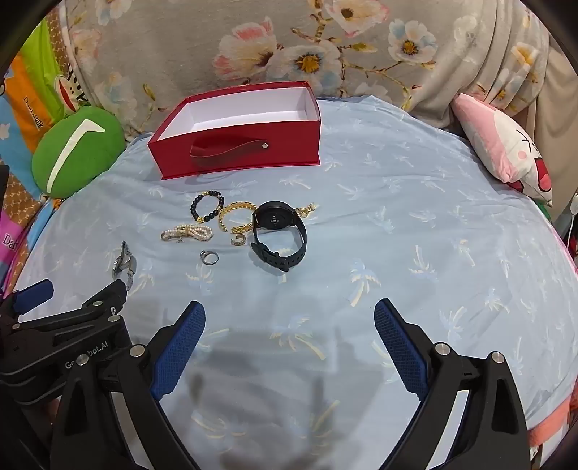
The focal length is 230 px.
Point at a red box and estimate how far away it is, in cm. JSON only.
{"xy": [259, 124], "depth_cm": 33.0}
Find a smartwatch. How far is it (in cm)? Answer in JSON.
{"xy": [274, 214], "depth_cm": 26.9}
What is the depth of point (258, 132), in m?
0.342
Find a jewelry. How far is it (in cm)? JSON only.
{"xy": [209, 216], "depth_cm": 31.0}
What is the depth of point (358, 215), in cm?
30.5
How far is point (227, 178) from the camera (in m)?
0.381
